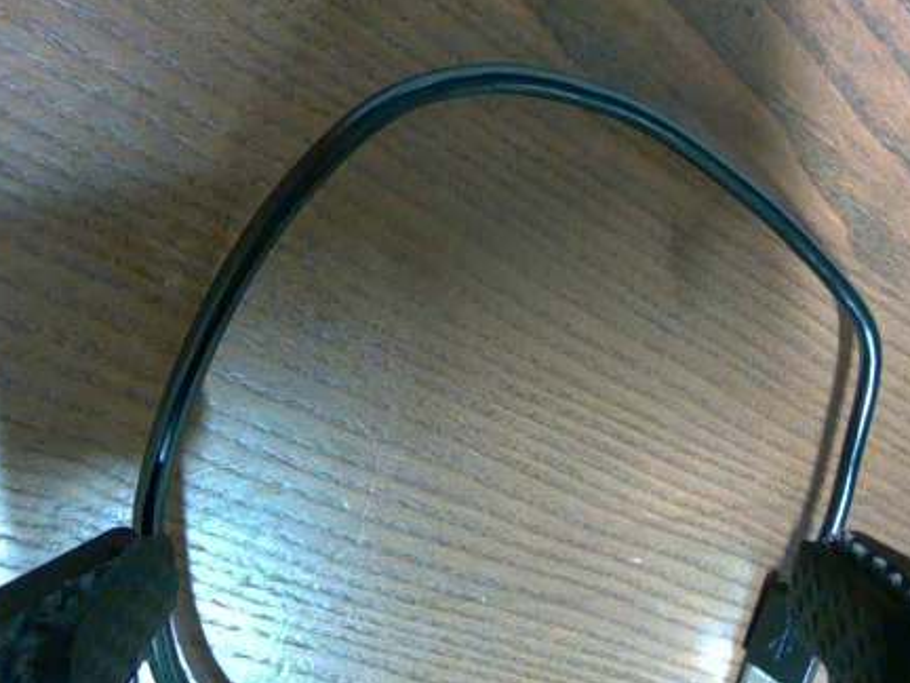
Tell me the sideways offset of the small plug located at (780, 662) relative to the end effector. [cm]
7.2 centimetres to the right

how far do the fingers have to go forward to get to the small plug located at (780, 662)
[cm]
4.2 centimetres

